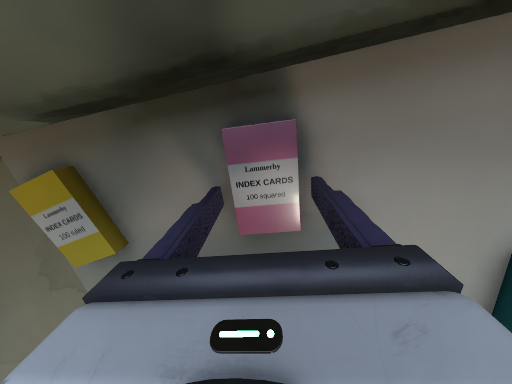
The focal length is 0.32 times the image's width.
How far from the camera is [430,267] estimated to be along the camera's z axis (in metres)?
0.061

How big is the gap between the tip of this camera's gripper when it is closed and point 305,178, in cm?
5.8

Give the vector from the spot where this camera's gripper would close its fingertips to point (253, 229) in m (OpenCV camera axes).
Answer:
(-0.014, 0.048, 0.021)

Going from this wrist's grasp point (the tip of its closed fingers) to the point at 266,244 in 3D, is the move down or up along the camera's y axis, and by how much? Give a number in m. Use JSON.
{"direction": "down", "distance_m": 0.077}

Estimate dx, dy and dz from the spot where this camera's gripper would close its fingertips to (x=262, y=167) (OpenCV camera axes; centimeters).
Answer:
(-0.4, -2.6, -0.7)

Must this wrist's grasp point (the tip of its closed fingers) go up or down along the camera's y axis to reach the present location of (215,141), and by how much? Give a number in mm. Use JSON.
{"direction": "up", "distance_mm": 61}

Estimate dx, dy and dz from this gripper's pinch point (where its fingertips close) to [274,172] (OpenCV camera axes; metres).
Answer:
(0.010, -0.021, -0.006)

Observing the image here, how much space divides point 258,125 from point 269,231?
0.126 meters

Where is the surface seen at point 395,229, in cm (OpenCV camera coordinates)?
(18.7, 5.0, 24.4)

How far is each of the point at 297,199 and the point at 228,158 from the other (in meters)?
0.091

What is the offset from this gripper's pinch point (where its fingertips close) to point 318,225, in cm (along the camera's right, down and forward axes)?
(7.5, 4.7, 4.2)

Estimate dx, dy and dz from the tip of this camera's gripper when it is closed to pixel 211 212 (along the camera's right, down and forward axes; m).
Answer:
(-0.053, 0.020, -0.037)

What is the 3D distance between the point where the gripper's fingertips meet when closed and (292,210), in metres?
0.040

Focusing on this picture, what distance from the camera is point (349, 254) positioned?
0.071 m

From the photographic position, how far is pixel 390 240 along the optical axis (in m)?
0.090

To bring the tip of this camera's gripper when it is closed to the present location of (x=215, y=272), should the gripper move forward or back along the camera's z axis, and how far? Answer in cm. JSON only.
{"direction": "back", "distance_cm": 13.7}

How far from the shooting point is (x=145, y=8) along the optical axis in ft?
0.384

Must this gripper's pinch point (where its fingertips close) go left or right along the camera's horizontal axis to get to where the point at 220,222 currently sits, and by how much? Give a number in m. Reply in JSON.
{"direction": "left", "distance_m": 0.061}

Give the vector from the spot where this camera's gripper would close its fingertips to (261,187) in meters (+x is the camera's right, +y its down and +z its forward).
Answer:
(-0.005, -0.005, 0.001)

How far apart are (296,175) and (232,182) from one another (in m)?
0.073
